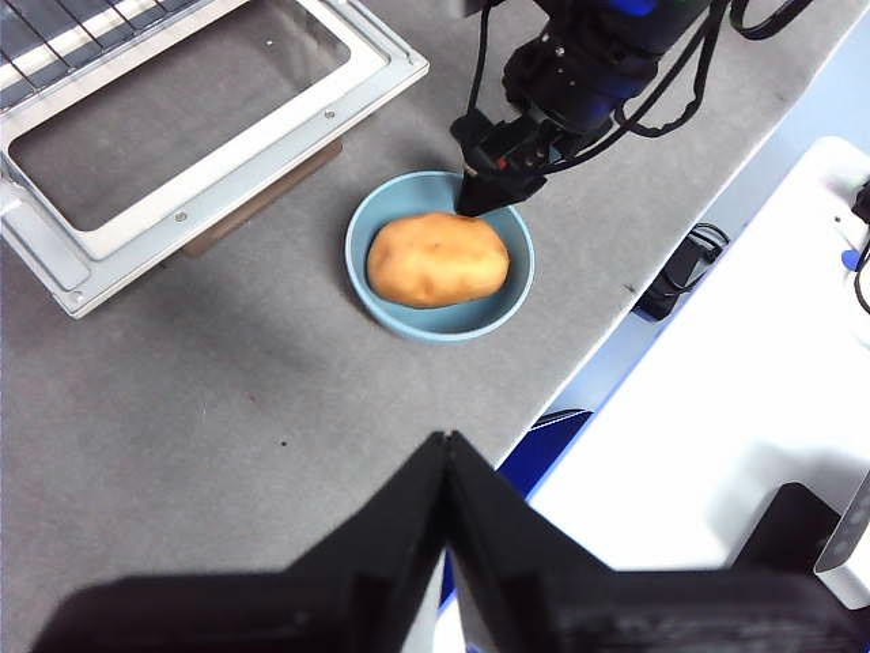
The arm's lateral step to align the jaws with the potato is 1.1 cm to the left.
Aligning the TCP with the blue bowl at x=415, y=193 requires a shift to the left.
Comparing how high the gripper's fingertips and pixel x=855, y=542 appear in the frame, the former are higher.
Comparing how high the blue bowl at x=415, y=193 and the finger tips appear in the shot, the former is higher.
